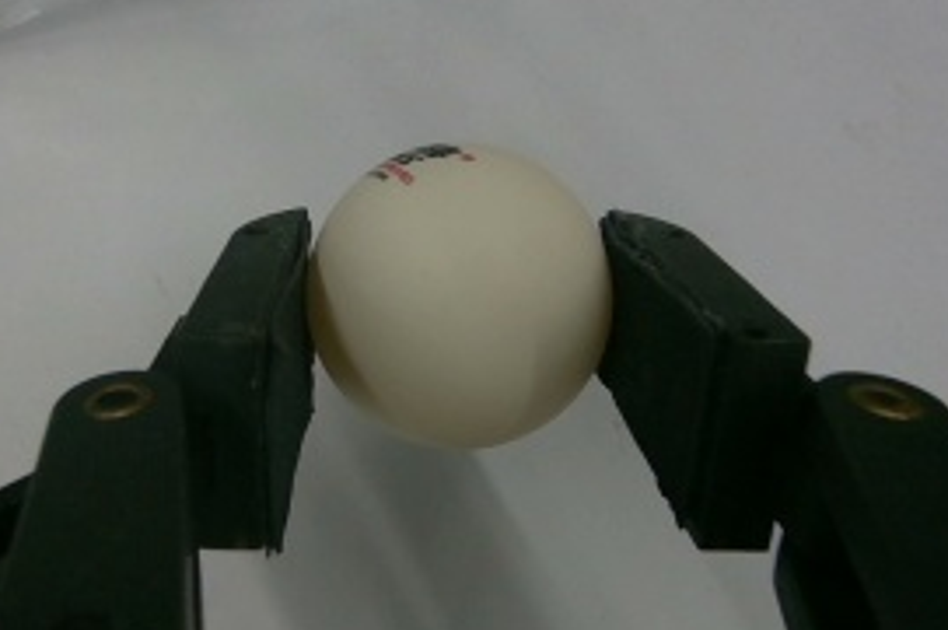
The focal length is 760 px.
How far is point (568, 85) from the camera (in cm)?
17.5
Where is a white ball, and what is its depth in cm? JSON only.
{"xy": [460, 292], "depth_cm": 7.2}
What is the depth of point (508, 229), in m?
0.07
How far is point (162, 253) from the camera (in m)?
0.15
